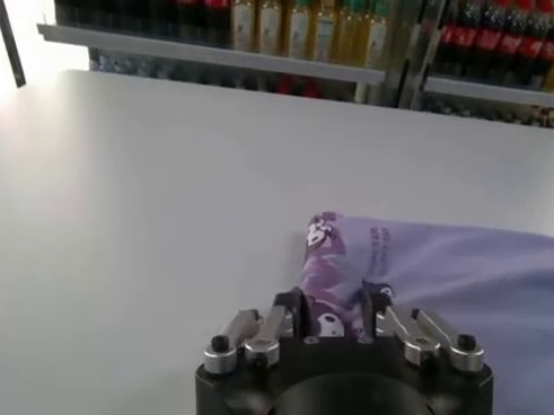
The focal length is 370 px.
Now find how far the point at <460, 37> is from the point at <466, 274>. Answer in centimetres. The distance is about 98.5 centimetres.
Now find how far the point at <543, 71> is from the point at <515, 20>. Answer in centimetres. The distance is about 19.5 centimetres.
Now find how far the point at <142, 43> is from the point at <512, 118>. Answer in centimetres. The distance is about 126.4 centimetres.
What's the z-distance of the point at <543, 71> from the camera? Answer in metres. About 1.062 metres.
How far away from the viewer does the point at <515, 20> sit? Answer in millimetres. Looks like 986 millimetres.
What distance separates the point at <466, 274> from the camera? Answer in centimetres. Depth: 25.4 centimetres.
